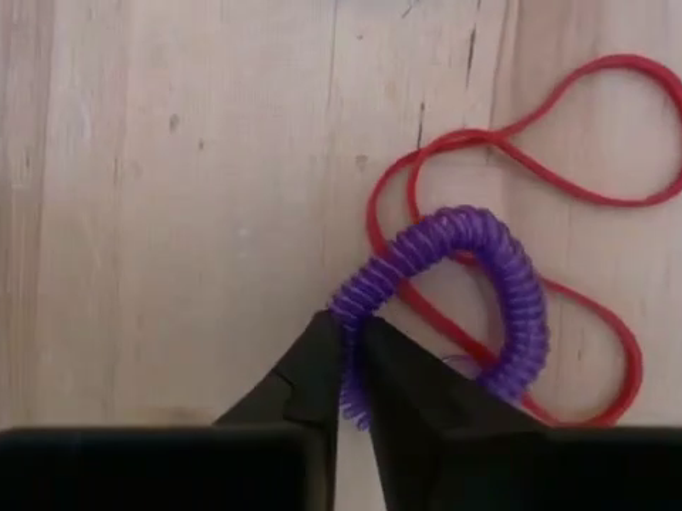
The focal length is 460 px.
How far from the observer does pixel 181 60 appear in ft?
0.357

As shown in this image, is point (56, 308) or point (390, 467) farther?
point (56, 308)

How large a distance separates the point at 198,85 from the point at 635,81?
0.103 meters

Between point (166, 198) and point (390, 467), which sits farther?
point (166, 198)

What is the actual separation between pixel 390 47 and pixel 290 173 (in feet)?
0.124

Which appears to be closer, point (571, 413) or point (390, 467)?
point (390, 467)

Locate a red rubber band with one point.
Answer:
[561, 158]

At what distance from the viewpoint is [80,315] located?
112 mm

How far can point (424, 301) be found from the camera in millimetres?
112

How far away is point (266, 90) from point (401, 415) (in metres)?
0.080

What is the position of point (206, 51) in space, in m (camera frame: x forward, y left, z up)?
(0.109, 0.032, 0.049)

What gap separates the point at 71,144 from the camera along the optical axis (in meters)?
0.109

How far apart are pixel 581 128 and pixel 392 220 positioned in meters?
0.049

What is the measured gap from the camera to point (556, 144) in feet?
0.367

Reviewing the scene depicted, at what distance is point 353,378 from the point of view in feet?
0.364

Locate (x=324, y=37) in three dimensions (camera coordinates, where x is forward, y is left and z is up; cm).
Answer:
(10.9, 0.4, 5.2)

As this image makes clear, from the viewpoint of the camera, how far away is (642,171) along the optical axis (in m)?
0.113

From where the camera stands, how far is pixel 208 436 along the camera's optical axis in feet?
0.116
